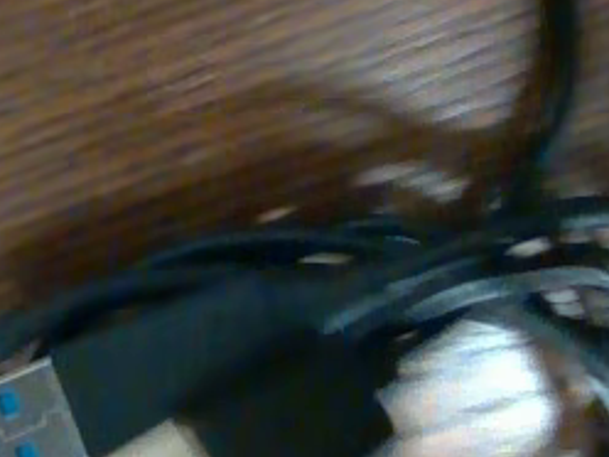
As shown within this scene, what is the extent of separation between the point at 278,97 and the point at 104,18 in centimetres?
2.2

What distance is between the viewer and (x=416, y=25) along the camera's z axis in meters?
0.094

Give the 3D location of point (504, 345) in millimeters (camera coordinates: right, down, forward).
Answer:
(28, 17, 118)

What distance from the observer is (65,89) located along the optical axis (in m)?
0.085

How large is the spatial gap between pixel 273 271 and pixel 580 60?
0.046 metres

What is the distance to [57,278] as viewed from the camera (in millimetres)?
94

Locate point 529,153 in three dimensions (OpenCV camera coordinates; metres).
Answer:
(0.028, -0.009, 0.104)

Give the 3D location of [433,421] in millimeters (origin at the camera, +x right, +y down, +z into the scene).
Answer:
(19, 29, 121)

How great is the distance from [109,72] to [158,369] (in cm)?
3.3

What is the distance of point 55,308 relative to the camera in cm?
8.9

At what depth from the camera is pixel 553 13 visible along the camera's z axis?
0.318ft

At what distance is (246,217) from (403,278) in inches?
0.80

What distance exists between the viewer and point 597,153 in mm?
108

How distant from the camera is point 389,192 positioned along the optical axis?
10.2 centimetres

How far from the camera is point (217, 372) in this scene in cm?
8.8

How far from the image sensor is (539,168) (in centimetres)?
10.5

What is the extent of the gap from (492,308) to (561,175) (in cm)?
1.9
